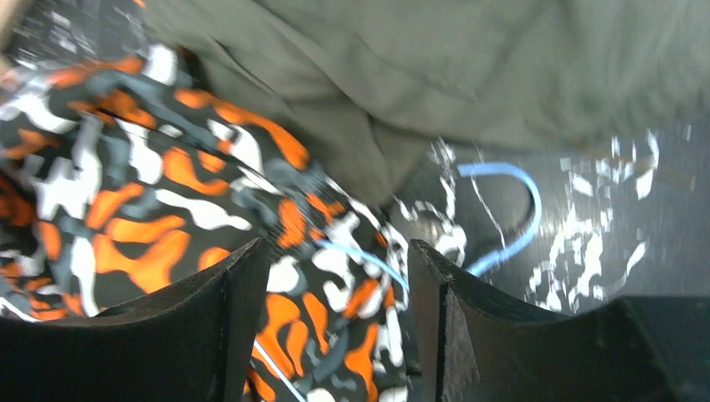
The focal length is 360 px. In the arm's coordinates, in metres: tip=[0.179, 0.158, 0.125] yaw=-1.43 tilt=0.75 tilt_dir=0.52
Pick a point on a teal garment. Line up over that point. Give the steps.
Teal garment: pixel (536, 75)
Going straight down, the gripper lands at: (397, 198)
Offset right in the image ~ 0.077 m
Offset up in the image ~ 0.072 m
Image right, in the arm's axes = (cos(yaw), sin(yaw)) = (cos(-1.43), sin(-1.43)) = (0.140, -0.990)
Image up, in the arm's axes = (-sin(yaw), cos(yaw)) = (0.990, 0.140)
Move = offset right * image right + offset up * image up = 0.077 * (0.140, -0.990) + 0.072 * (0.990, 0.140) = (0.082, -0.066) m
New position = tip + move = (0.179, 0.158) + (0.082, -0.066) = (0.261, 0.092) m
Distance to move = sqrt(0.082**2 + (-0.066)**2) = 0.105 m
Already lined up (within 0.02 m)? 0.105 >= 0.02, so no
